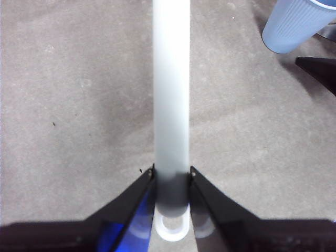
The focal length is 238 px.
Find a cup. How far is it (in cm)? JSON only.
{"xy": [294, 23], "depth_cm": 30.3}
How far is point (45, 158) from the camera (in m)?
0.288
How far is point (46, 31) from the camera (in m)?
0.341
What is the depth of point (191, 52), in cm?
35.6
